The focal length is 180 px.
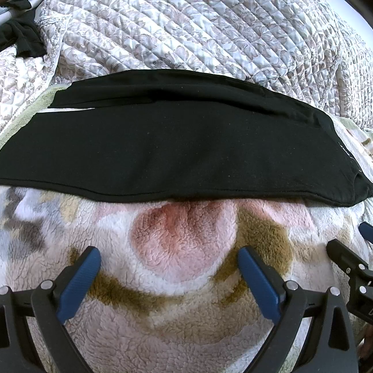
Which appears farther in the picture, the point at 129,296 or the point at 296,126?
the point at 296,126

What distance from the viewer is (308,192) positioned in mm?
137

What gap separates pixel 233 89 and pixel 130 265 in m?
0.331

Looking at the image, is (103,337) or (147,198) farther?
(147,198)

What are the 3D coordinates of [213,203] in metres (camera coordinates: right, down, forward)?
(0.021, 0.013, 0.136)

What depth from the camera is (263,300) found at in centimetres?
6.6

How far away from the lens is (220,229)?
121mm

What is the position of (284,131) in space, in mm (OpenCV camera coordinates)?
(150, -84, 230)

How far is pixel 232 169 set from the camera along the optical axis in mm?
153

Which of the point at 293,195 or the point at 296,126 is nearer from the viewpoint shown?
the point at 293,195

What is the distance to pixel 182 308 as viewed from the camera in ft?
0.281

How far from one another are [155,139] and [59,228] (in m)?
0.127

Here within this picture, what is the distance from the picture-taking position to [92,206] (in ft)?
0.431

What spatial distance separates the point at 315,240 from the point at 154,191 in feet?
0.488

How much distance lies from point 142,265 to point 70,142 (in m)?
0.159

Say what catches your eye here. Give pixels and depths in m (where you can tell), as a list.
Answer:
- fleecy patterned blanket (176, 316): 0.081 m
- quilted floral coverlet (199, 37)

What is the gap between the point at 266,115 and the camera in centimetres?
25.9

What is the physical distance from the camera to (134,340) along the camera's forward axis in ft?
0.216
